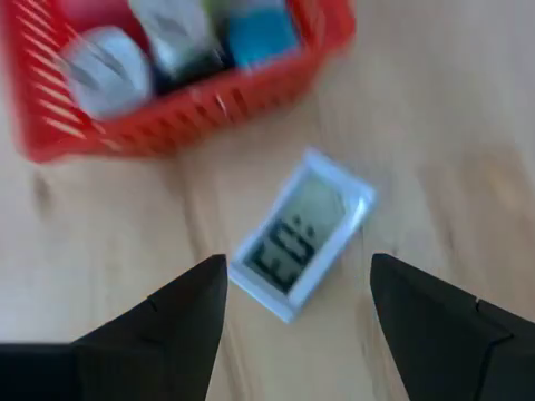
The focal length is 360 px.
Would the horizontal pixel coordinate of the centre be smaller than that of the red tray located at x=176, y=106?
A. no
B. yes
A
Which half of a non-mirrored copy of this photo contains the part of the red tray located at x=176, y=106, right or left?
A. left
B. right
A
